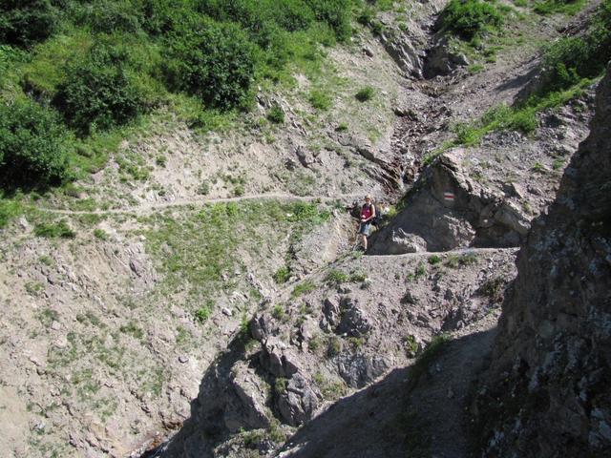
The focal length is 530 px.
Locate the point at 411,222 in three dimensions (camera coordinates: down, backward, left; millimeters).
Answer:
(-221, -19078, -3799)

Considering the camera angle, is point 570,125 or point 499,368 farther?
point 570,125

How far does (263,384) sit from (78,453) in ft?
25.6

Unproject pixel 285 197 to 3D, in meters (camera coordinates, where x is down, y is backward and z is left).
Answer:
(-1.61, -27.67, 1.01)

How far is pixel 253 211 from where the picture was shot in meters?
26.5

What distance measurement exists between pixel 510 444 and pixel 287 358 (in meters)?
7.26

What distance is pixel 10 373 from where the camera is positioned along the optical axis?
1842cm

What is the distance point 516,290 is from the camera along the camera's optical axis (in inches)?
424

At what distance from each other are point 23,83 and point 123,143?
5.56m

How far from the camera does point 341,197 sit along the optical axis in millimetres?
27969

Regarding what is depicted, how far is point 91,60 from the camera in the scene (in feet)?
87.0

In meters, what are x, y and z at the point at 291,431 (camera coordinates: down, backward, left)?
(5.36, -14.13, 0.37)

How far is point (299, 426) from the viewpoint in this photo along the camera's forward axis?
46.5 ft

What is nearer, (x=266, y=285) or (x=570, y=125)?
(x=570, y=125)

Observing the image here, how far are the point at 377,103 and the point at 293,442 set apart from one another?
24.2m

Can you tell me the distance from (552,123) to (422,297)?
8.43 meters

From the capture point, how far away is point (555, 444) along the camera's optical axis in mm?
8125

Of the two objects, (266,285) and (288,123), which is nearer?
(266,285)

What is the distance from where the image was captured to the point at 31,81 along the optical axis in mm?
25531

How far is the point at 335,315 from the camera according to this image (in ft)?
52.3

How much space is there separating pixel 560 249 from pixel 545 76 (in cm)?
1616

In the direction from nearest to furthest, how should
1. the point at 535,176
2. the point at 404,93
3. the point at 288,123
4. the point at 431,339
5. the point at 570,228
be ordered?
the point at 570,228
the point at 431,339
the point at 535,176
the point at 288,123
the point at 404,93

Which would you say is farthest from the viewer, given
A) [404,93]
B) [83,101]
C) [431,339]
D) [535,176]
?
[404,93]
